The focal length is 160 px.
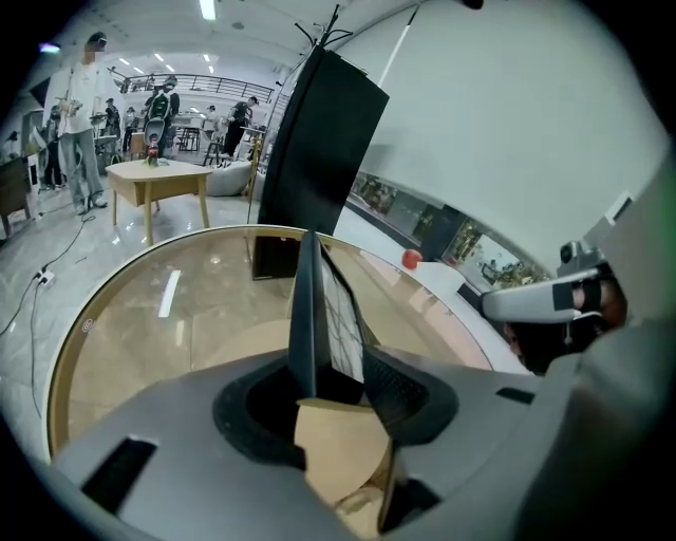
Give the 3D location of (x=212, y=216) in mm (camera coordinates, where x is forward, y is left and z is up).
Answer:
(1181, 1121, 494)

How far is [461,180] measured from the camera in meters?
0.499

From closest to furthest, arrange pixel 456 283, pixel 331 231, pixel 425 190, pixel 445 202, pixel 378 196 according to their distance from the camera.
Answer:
pixel 456 283, pixel 445 202, pixel 425 190, pixel 331 231, pixel 378 196

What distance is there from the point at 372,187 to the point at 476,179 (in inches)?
31.43

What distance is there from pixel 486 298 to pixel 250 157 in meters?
2.996

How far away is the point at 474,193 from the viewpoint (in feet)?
1.526

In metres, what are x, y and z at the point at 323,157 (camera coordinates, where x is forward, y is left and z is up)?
(0.574, 0.059, 0.463)

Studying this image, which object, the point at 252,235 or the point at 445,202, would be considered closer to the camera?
the point at 252,235

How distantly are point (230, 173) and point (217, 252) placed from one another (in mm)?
1853

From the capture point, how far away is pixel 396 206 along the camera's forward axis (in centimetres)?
97.9

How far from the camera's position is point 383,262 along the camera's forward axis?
1.370ft

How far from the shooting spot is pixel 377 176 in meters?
0.849

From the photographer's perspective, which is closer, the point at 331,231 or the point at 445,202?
the point at 445,202

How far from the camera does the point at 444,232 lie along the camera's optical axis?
63.7 cm

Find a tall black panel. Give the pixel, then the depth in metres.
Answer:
[318, 149], 0.540 metres

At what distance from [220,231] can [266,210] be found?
394 mm

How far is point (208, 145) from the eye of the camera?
62.51 inches

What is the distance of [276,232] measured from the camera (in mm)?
346
